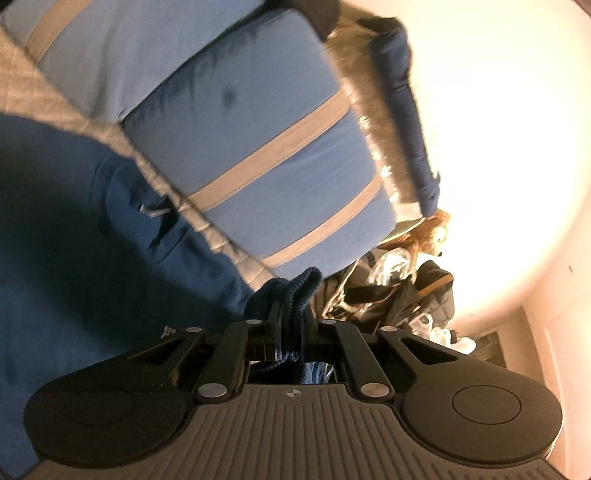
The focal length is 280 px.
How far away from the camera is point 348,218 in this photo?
55.2 cm

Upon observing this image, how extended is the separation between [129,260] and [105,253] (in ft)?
0.120

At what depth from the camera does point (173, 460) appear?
0.118 feet

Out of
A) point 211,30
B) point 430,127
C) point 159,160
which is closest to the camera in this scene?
point 211,30

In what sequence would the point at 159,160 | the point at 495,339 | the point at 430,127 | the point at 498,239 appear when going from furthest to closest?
the point at 495,339 → the point at 498,239 → the point at 430,127 → the point at 159,160

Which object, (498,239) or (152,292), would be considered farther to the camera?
(498,239)

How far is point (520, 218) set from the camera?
115.7 cm

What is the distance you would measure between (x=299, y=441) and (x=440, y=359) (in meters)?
0.054

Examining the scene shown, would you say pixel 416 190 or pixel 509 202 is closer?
pixel 416 190

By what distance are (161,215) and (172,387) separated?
0.341m

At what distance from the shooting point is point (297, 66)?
32.4 centimetres

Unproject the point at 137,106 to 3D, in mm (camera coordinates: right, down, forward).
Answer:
(-215, -194, 301)

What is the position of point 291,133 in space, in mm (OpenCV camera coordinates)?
(-2, -170, 388)

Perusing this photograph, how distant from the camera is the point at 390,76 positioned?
0.394 meters

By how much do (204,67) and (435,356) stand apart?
37.9 cm

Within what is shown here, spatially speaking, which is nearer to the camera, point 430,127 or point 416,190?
point 430,127

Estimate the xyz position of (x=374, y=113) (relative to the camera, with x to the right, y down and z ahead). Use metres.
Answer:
(0.172, -0.279, 0.511)

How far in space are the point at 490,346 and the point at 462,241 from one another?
349.8 centimetres

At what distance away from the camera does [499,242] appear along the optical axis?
132.9 cm

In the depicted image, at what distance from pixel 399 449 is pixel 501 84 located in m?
1.060

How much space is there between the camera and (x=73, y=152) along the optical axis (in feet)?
0.722

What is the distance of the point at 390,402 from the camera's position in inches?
2.21

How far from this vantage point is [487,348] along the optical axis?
341.1 cm
